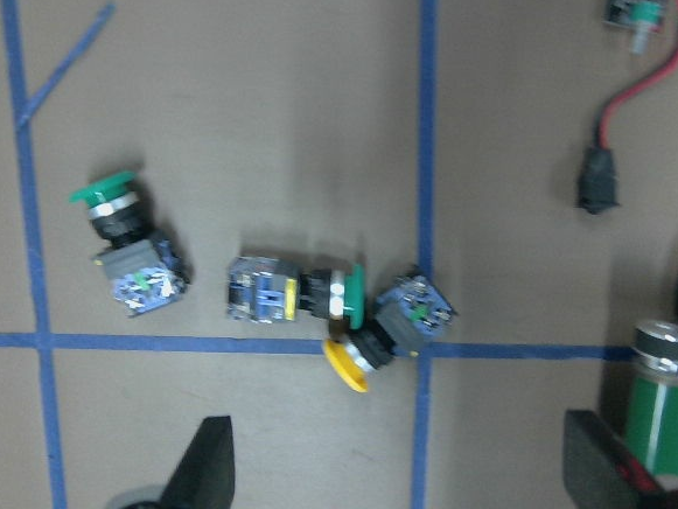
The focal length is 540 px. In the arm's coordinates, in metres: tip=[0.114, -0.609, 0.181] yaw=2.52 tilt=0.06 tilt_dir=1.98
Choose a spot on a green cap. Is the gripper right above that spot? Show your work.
Green cap: pixel (109, 188)
Spot straight below the gripper: (362, 293)
Offset right in the image ≈ -0.137 m
Offset up in the image ≈ 0.063 m
Image right, in the arm's axes = (cos(yaw), sin(yaw)) = (cos(2.52), sin(2.52)) = (-0.813, 0.582)
Image up, in the arm's axes = (-sin(yaw), cos(yaw)) = (-0.582, -0.813)
Move = offset right × image right + offset up × image up = -0.137 × (-0.813, 0.582) + 0.063 × (-0.582, -0.813) = (0.075, -0.131) m
Target = tip + move = (0.114, -0.609) + (0.075, -0.131) = (0.189, -0.740) m
Distance to move = √(0.075² + (-0.131)²) = 0.151 m
Lined up (within 0.02 m)? 0.151 ≥ 0.02, so no
